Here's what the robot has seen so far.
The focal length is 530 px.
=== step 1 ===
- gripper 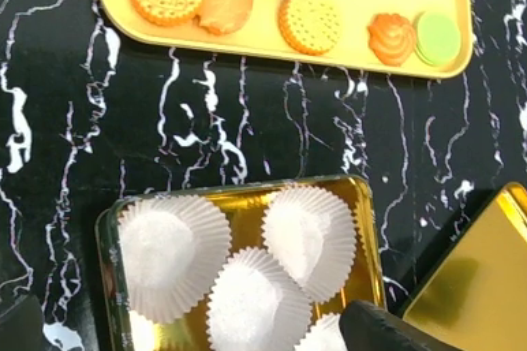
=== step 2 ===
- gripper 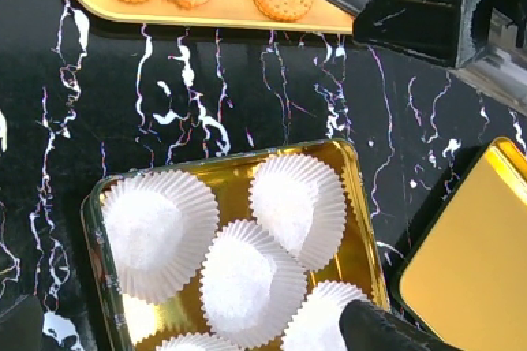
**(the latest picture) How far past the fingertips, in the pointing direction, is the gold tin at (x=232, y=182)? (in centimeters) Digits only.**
16.1

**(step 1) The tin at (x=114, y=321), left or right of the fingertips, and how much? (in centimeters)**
5.0 left

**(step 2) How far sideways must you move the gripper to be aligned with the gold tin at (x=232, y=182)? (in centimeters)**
2.1 right

